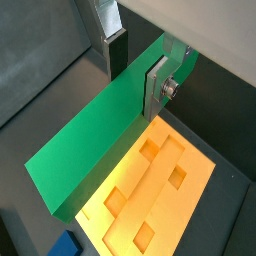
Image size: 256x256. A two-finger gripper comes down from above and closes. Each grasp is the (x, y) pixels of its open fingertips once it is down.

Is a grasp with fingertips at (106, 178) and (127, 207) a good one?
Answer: No

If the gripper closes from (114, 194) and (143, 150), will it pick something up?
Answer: Yes

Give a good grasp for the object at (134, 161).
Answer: [[121, 163], [143, 187]]

